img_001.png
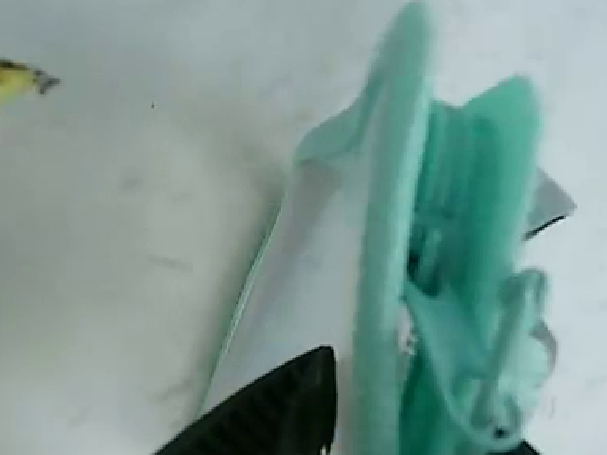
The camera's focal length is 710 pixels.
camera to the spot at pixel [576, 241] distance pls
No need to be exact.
approx. 306mm

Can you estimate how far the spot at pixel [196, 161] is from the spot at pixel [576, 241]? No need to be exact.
approx. 166mm

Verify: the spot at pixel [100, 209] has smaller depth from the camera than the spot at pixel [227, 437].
no

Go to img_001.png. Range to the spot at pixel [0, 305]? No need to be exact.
approx. 270mm

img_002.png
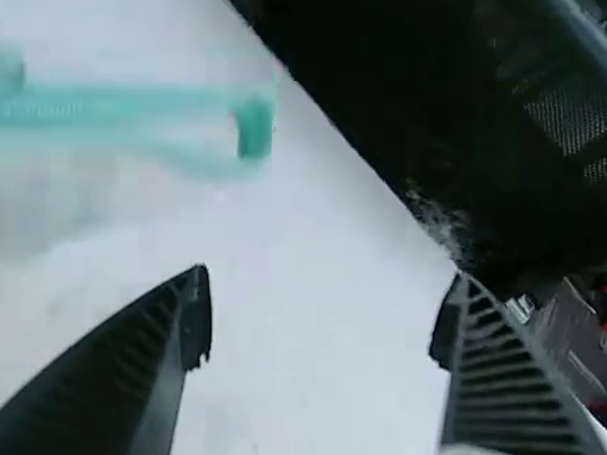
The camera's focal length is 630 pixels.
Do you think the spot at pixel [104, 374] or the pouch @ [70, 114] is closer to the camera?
the spot at pixel [104, 374]

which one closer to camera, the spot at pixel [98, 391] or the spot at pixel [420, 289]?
the spot at pixel [98, 391]

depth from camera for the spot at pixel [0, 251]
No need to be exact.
approx. 332mm

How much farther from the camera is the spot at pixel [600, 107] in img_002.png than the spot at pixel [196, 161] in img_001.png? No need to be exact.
183mm

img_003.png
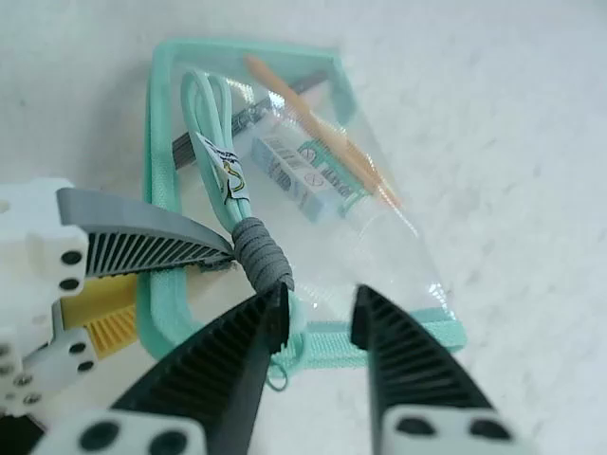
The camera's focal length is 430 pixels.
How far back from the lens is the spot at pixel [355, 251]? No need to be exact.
approx. 272mm

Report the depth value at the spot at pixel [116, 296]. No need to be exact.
approx. 164mm

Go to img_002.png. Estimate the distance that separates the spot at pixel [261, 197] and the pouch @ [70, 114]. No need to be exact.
approx. 290mm

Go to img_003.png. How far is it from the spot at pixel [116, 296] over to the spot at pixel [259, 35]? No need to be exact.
approx. 213mm

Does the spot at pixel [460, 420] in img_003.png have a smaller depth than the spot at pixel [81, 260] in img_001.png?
yes

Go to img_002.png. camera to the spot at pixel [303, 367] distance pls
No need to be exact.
approx. 403mm

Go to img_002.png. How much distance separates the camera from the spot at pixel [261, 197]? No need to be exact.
approx. 449mm

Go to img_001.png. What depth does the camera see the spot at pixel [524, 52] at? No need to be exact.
approx. 295mm

